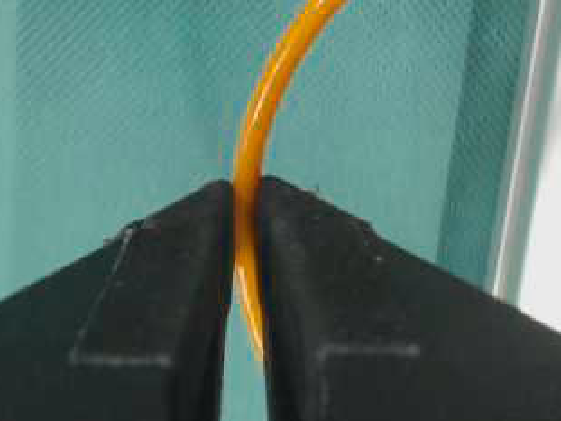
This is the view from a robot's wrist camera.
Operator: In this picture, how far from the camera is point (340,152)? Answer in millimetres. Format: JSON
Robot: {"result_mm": 218}
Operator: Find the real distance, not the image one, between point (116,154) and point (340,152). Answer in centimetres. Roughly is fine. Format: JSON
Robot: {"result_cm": 4}
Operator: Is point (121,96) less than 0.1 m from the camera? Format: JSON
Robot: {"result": false}
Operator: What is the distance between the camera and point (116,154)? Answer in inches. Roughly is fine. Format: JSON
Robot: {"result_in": 9}
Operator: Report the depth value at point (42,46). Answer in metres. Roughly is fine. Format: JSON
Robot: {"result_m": 0.21}
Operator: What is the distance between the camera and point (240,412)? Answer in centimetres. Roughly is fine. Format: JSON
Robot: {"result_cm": 25}
